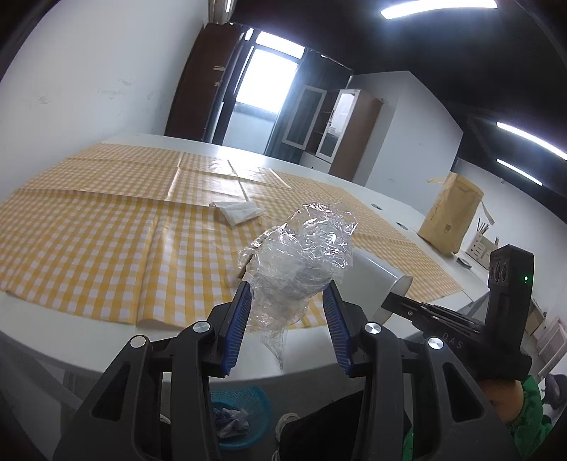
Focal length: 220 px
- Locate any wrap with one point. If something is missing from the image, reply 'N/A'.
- (301,262)
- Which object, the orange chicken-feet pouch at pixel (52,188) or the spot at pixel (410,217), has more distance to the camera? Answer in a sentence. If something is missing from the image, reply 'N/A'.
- N/A
